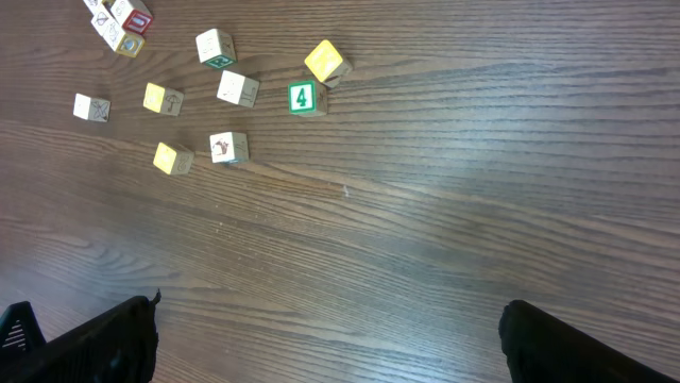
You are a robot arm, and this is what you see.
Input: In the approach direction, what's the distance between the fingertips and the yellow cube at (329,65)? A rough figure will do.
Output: Roughly 11 inches.
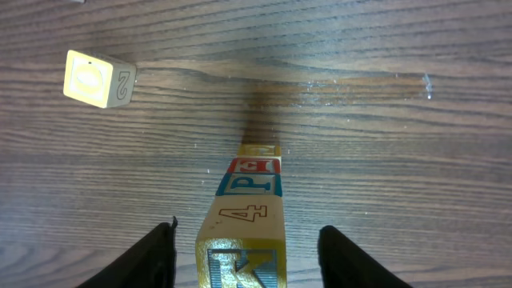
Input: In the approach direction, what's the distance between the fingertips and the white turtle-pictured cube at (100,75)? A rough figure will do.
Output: Roughly 4 inches.
